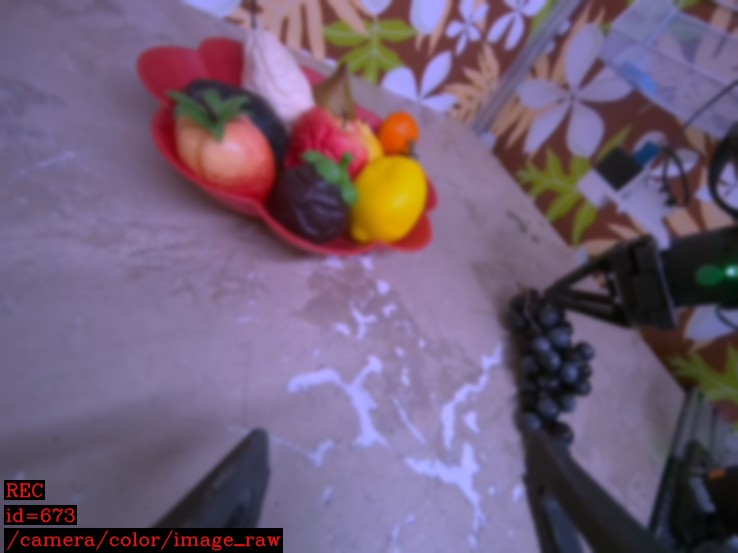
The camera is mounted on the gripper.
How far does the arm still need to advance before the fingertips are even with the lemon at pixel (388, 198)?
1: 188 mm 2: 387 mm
1: 188 mm
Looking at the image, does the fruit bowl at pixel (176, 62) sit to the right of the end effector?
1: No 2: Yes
1: No
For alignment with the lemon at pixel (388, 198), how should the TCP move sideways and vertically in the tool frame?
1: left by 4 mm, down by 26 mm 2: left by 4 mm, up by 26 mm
2: left by 4 mm, up by 26 mm
